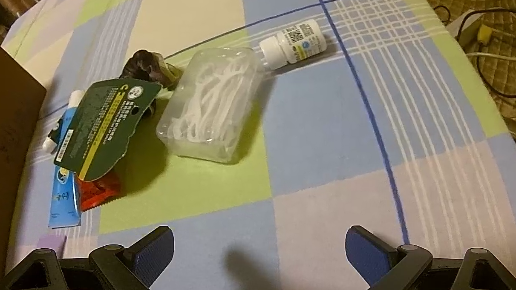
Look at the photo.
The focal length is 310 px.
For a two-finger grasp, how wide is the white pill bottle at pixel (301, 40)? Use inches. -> 1.1 in.
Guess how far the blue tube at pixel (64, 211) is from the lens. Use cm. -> 23.6 cm.
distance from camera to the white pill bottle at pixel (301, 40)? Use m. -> 0.215 m.
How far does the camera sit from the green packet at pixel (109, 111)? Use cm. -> 23.2 cm.
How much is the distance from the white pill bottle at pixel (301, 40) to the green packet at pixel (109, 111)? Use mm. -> 161 mm.
